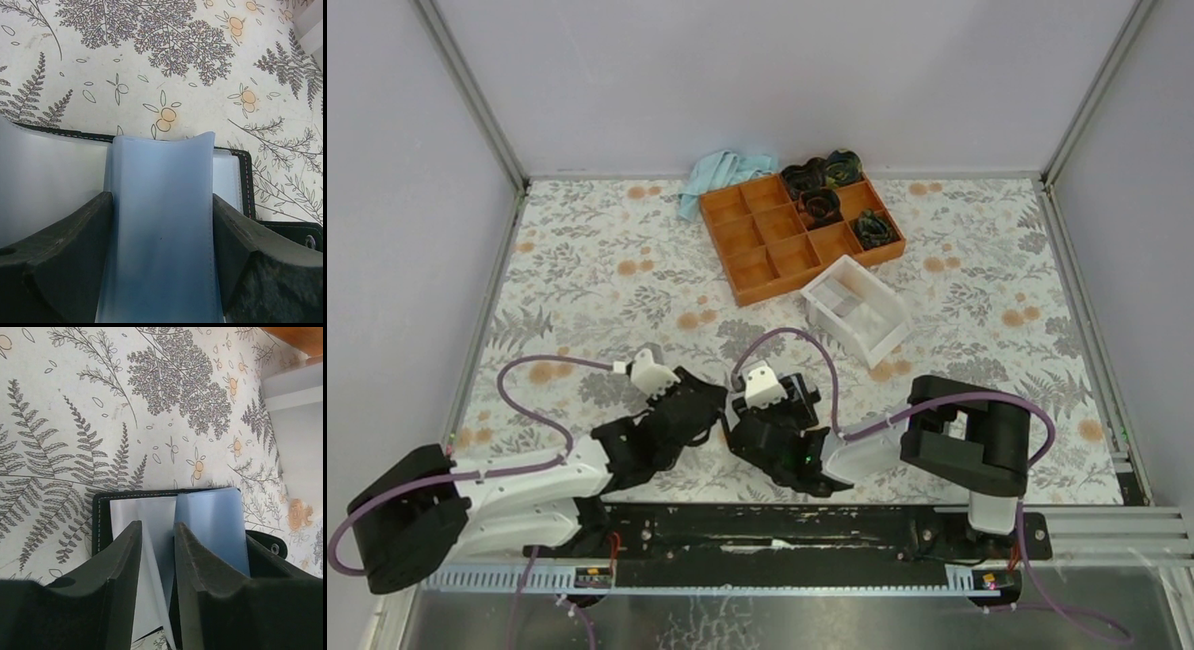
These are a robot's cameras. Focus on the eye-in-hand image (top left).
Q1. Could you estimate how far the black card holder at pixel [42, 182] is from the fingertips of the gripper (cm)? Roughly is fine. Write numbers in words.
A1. six centimetres

